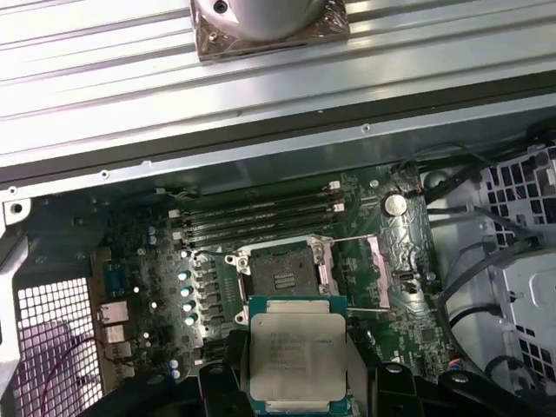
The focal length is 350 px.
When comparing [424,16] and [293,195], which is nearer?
[293,195]

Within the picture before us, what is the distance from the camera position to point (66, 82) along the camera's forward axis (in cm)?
36.6

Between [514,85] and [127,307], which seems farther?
[127,307]

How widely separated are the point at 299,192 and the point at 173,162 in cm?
16.4

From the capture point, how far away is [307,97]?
359 mm

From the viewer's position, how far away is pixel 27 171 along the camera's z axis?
0.180 metres

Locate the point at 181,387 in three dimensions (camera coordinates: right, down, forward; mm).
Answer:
(-30, 56, 108)

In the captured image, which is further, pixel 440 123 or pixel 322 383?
pixel 440 123

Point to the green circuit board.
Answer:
(404, 261)

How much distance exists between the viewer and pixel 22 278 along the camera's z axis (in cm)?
21.8

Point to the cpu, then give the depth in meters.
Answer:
(298, 353), 0.153 meters

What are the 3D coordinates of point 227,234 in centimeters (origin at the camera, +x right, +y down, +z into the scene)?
(-4.6, 2.1, 32.3)

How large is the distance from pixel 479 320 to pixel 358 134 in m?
0.257

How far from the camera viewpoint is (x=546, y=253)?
0.241m

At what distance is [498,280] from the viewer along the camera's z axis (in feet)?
0.802

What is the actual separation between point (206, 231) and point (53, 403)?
168mm

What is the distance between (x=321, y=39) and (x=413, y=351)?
1.042ft

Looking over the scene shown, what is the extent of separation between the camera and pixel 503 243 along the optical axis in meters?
0.316

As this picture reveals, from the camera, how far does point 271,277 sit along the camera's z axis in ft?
1.040
